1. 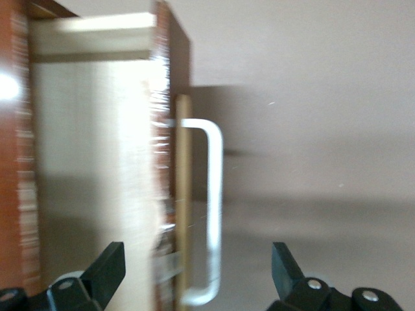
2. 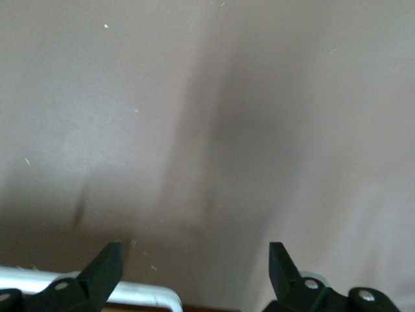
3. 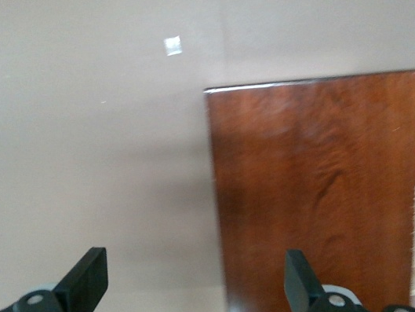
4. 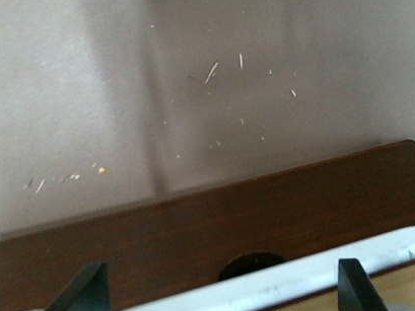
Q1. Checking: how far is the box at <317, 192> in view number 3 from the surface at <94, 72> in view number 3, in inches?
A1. 17.1

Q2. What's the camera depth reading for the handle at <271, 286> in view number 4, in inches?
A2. 6.2

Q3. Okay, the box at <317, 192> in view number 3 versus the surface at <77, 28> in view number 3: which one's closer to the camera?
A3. box at <317, 192> in view number 3

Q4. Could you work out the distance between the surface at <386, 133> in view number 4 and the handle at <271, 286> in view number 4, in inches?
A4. 8.6

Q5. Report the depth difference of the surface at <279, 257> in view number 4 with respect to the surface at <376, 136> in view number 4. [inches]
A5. -4.0

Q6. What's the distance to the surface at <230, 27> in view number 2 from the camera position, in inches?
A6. 13.0

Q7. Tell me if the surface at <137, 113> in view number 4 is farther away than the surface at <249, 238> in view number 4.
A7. Yes

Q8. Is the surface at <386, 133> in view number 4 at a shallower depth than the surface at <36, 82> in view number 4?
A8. No

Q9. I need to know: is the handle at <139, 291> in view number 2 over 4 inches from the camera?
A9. Yes

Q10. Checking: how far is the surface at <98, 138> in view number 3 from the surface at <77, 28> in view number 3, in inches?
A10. 8.0

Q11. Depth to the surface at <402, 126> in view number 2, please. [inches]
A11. 16.2

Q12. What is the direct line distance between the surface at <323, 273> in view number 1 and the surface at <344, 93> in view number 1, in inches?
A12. 9.6

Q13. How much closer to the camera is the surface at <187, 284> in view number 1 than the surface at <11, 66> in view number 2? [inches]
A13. 2.3

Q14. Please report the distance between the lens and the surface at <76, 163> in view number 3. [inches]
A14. 23.6

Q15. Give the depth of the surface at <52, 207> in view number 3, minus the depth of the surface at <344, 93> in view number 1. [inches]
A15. 11.9

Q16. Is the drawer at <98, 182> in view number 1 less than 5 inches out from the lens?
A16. No

